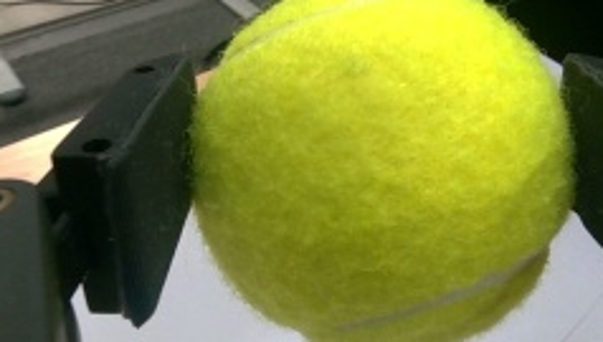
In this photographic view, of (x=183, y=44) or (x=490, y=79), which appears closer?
(x=490, y=79)

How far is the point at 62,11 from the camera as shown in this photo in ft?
6.032

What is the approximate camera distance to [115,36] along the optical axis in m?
1.763

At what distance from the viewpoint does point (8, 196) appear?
0.252 ft

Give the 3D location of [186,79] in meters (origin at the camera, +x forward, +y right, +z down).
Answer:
(0.107, -0.022, -0.018)

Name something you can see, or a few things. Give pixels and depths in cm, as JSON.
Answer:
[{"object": "ball", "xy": [381, 160], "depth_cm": 8.5}]

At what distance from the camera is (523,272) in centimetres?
9.8

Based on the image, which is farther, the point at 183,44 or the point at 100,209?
the point at 183,44

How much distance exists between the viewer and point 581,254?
408mm

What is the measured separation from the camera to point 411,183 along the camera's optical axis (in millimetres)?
85

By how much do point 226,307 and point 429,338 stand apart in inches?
10.68

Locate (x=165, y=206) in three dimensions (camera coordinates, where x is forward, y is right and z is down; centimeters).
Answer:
(9.6, -2.3, 0.6)

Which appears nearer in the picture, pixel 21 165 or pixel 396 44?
pixel 396 44

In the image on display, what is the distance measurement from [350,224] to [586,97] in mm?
50

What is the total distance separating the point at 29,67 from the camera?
1.612 metres

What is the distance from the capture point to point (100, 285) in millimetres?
87

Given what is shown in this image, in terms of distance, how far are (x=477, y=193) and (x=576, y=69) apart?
3.5 cm
